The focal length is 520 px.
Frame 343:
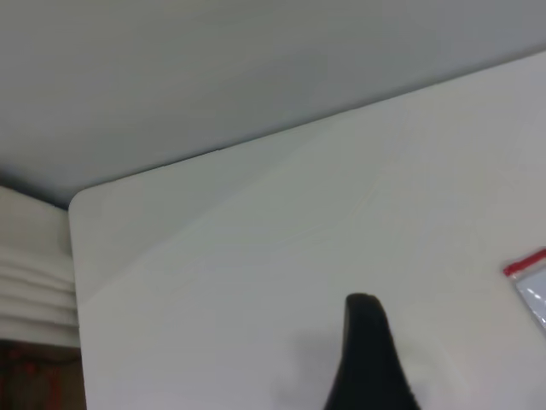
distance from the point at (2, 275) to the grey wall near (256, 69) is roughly 40.1 centimetres
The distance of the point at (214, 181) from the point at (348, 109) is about 21.9 centimetres.
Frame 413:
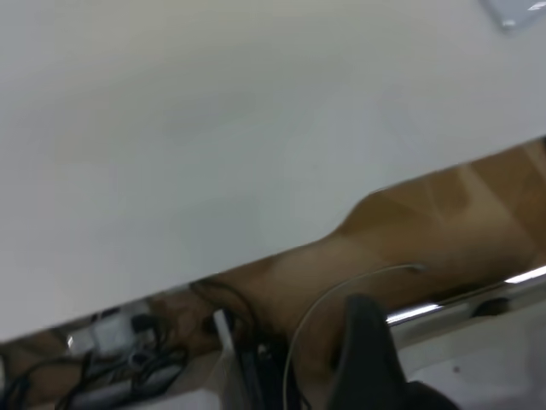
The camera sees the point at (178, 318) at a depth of 128.5 centimetres.
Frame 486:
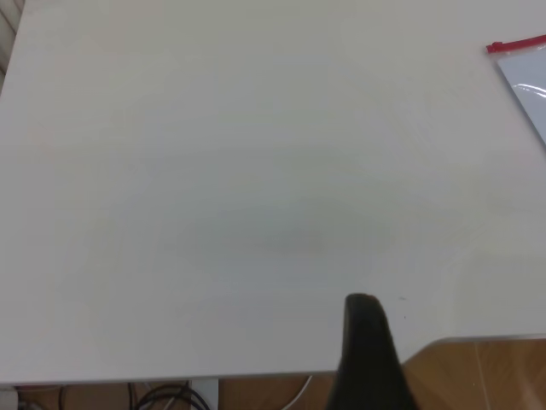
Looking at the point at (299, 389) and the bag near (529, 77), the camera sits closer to the bag near (529, 77).
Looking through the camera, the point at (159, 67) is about 60.1 centimetres away.
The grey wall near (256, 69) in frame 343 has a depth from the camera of 61.7 centimetres.
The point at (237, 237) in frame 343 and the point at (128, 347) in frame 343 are 20.3 centimetres apart.
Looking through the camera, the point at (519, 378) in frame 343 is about 59.6 centimetres away.
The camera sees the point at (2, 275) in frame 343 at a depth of 65.0 centimetres.
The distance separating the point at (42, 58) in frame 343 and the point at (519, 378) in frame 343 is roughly 61.0 centimetres.
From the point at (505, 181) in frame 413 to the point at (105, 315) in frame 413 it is 101.2 centimetres.
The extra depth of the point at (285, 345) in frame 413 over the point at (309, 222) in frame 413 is 84.7 centimetres.
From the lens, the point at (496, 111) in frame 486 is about 56.0 centimetres away.
